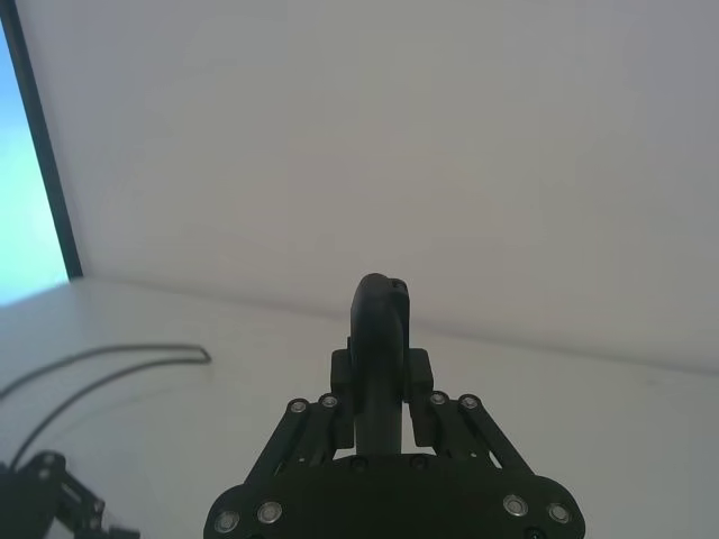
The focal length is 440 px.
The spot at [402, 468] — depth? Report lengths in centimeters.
The camera is 11.3 cm from the spot at [402, 468].
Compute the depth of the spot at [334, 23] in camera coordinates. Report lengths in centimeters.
About 50.6 cm from the camera.
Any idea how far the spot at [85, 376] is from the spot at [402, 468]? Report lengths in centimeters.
I'd say 50.5 cm.
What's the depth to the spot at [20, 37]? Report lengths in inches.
25.4 in, roughly.
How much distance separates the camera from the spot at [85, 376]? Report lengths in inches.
19.6 in from the camera.
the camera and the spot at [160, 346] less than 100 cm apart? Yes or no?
Yes
